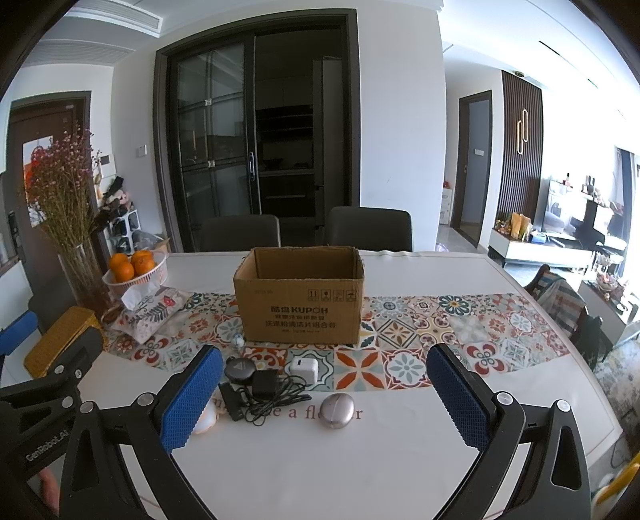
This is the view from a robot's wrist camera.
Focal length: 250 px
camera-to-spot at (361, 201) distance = 5.3 ft
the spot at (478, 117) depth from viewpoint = 8.1 ft
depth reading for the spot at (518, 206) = 7.1 ft
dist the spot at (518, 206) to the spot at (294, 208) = 10.2 ft
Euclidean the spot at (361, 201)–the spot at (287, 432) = 5.0 ft
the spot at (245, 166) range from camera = 5.3 ft
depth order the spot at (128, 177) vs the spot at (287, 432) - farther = the spot at (128, 177)
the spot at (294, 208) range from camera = 11.8 ft
